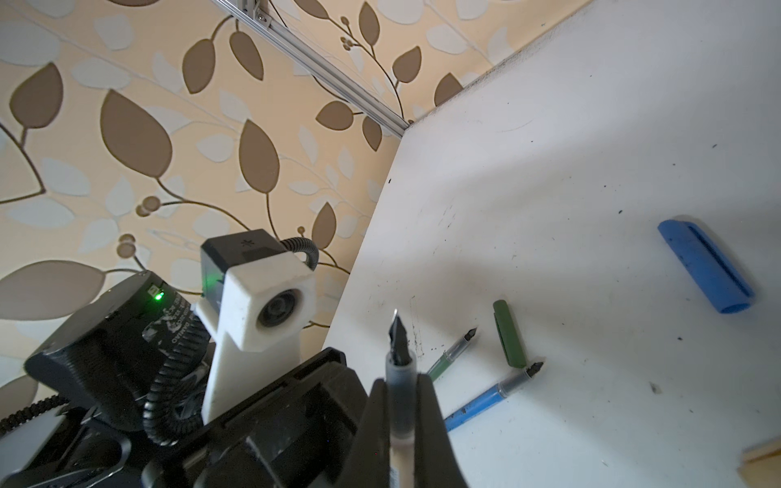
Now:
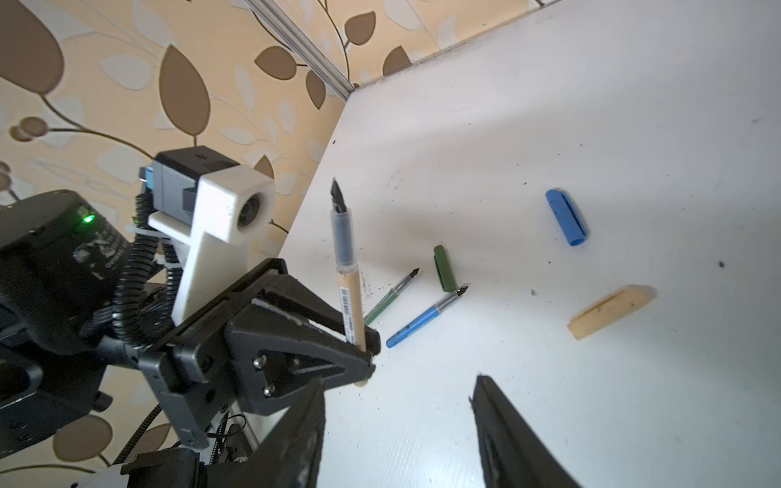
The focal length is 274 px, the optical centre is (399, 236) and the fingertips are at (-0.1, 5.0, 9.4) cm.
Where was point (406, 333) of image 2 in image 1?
[461, 418]
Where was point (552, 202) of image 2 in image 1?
[671, 239]
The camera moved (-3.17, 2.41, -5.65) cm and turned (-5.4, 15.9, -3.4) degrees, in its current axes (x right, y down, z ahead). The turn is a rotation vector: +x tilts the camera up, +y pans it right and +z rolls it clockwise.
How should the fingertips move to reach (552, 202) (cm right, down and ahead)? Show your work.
Match in image 1: (671, 239)
Lens distortion: small, but non-square pixels can throw off triangulation
Estimated depth ≈ 27.0 cm
Right of the camera ≈ 15.0 cm
Down from the camera ≈ -3.2 cm
Offset = (right, down, depth) - fingertips = (15.0, -3.2, 27.0) - (-0.1, 5.0, 9.4) = (15.1, -8.2, 17.6) cm
Between the fingers? no
